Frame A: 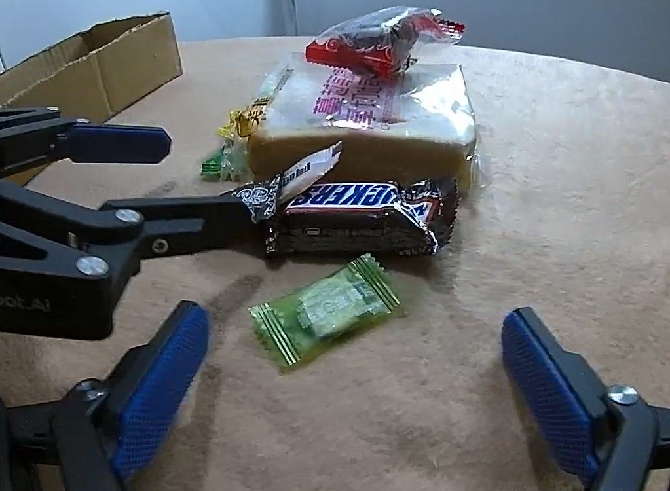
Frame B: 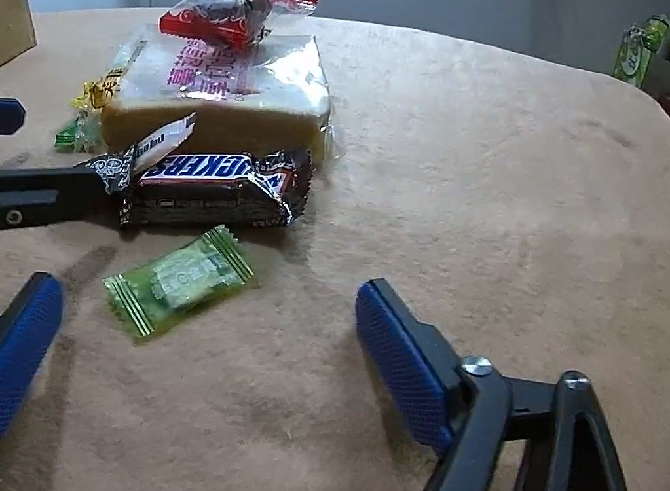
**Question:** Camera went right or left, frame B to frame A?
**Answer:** left

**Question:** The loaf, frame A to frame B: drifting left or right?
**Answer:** left

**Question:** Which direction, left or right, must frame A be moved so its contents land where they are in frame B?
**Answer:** left

